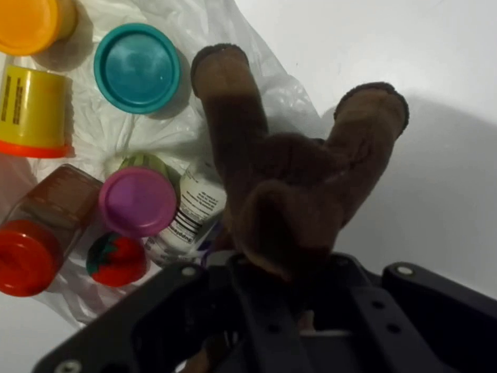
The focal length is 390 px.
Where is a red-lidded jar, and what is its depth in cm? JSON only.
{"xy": [22, 251], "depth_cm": 21.1}
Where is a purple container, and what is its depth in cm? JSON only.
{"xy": [138, 196], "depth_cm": 25.8}
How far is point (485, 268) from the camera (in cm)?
33.0
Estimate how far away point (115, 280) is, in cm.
30.1
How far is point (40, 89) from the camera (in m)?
0.251
